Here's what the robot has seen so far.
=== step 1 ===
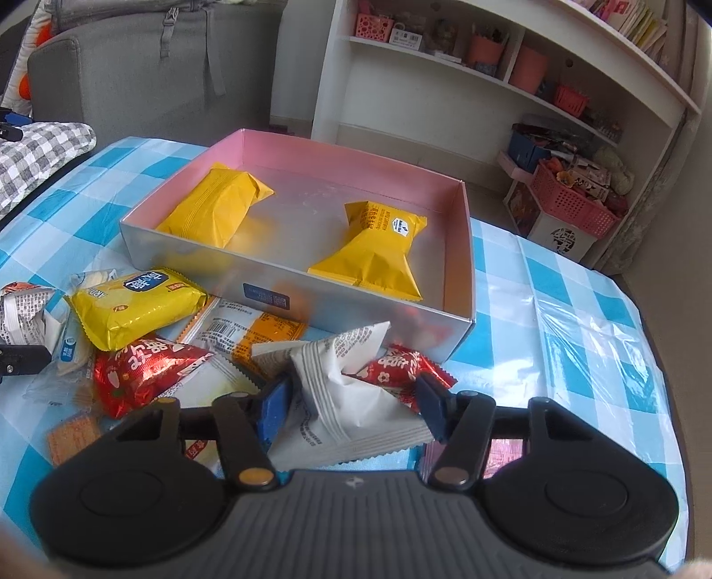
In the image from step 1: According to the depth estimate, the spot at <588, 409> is two hundred ten millimetres from the camera.
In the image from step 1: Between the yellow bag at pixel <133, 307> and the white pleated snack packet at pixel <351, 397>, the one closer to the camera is the white pleated snack packet.
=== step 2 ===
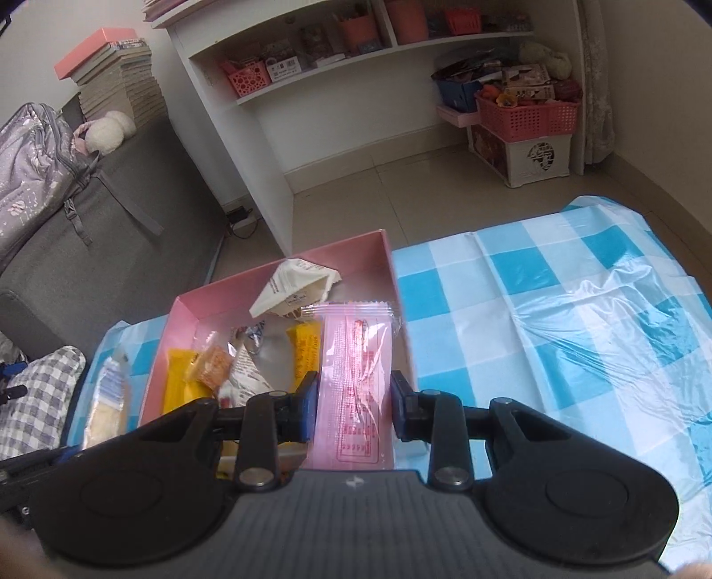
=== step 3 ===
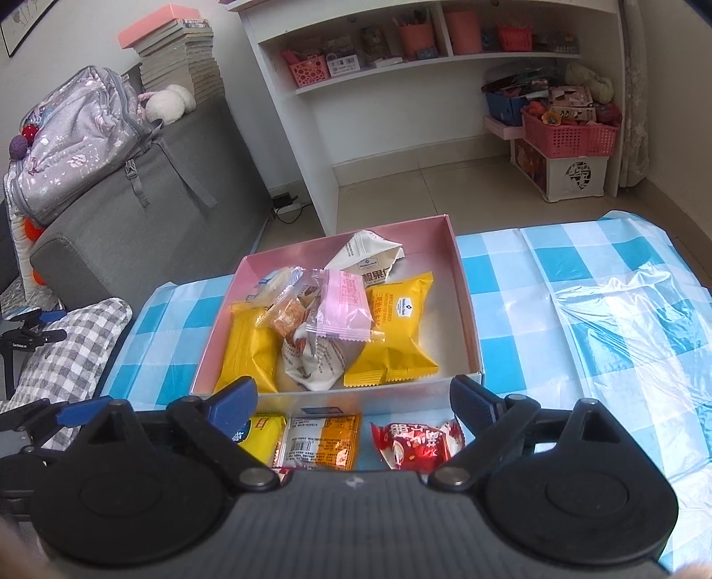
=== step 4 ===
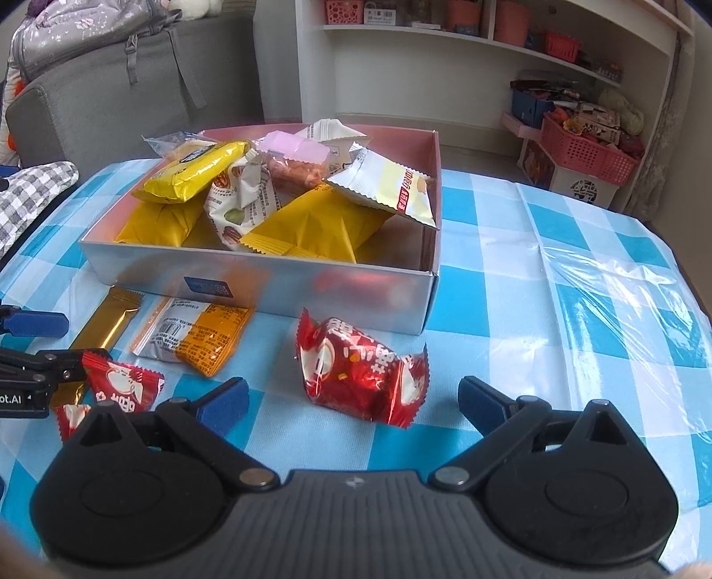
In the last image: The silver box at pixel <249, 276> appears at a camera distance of one hundred sixty-six millimetres.
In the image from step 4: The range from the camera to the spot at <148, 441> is seventy-five millimetres.
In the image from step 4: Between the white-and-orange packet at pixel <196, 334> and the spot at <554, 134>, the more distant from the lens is the spot at <554, 134>.
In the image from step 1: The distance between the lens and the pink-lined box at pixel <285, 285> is one hundred ninety-two millimetres.
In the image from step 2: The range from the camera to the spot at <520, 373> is two hundred twenty millimetres.
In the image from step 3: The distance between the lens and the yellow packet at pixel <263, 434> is two hundred forty millimetres.
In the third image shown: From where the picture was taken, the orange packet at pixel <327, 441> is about two hundred forty-three millimetres away.
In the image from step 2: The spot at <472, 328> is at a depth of two hundred sixty millimetres.
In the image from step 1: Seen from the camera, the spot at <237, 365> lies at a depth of one hundred eighty-one millimetres.
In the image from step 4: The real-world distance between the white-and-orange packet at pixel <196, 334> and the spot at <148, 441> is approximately one hundred two millimetres.
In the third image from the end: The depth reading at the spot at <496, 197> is eight hundred sixty-nine millimetres.
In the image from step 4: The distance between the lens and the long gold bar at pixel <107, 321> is one hundred eighty-three millimetres.
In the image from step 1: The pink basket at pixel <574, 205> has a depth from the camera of seven hundred eighty millimetres.
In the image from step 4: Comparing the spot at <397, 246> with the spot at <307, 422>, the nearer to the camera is the spot at <307, 422>.
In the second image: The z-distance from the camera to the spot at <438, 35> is seven hundred twenty-seven millimetres.
